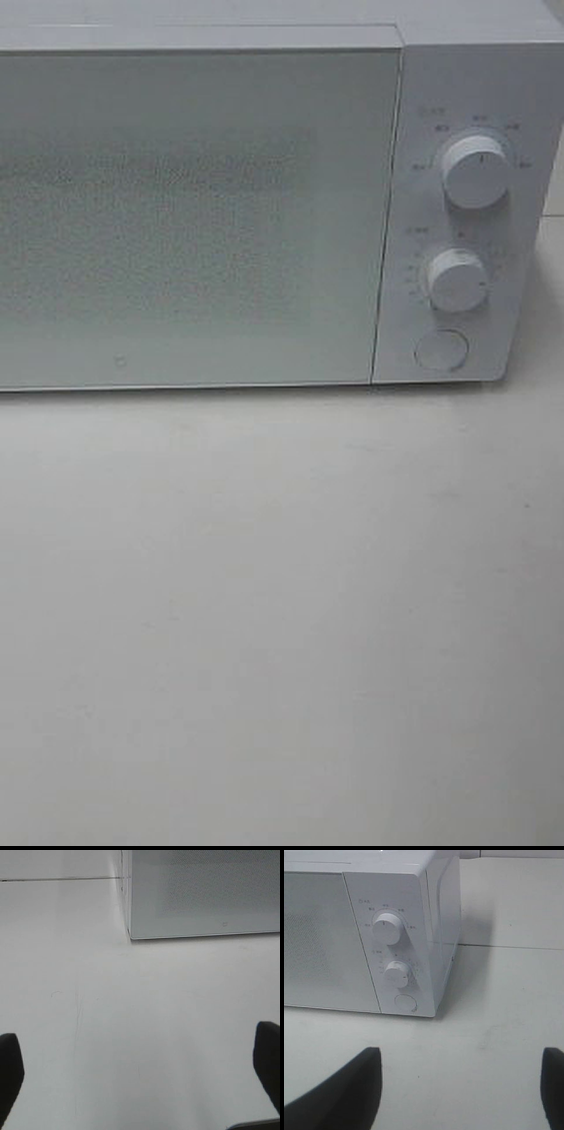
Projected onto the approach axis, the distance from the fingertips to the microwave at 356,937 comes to thirty-two centimetres.
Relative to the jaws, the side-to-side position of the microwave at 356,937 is fourteen centimetres left.
